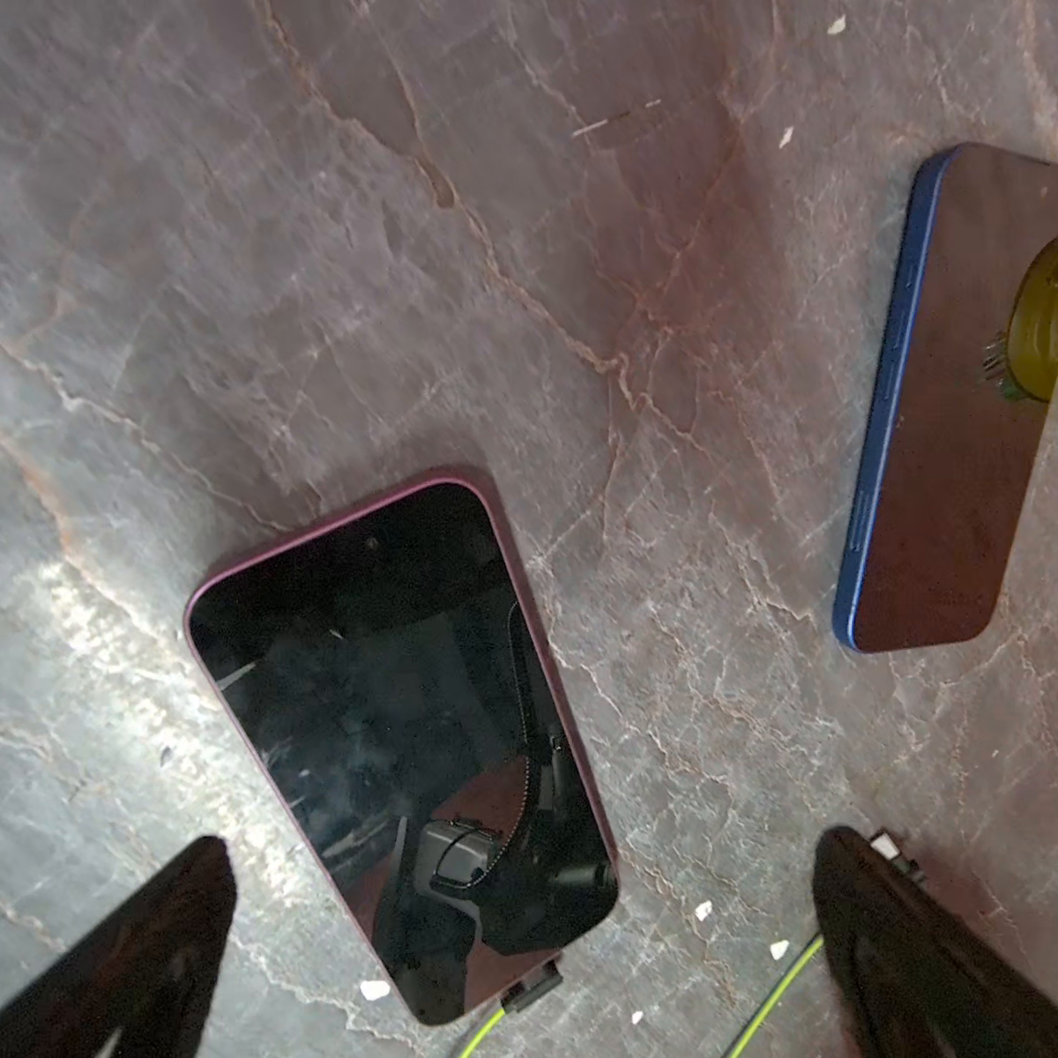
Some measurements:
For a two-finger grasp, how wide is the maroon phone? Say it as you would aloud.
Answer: seven centimetres
